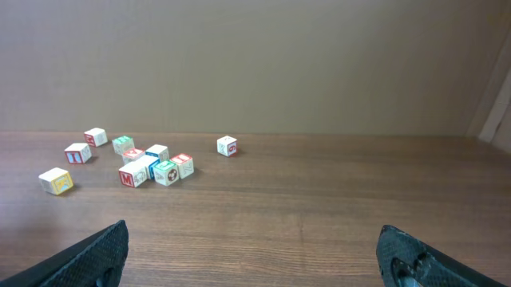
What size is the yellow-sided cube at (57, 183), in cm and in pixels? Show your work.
Physical size ≈ 4.3 cm
Edge pixels: (50, 169), (61, 192)
Size in pixels = √((61 - 50)² + (192 - 169)²) = 25 px
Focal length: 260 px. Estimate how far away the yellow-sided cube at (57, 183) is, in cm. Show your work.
Distance = focal length × physical size / size in pixels = 260 × 4.3 / 25 = 44.7 cm
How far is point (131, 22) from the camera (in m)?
0.540
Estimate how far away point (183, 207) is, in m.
0.389
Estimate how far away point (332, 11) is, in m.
0.528
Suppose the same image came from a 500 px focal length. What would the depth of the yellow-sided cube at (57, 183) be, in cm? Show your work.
Distance = focal length × physical size / size in pixels = 500 × 4.3 / 25 = 86.0 cm
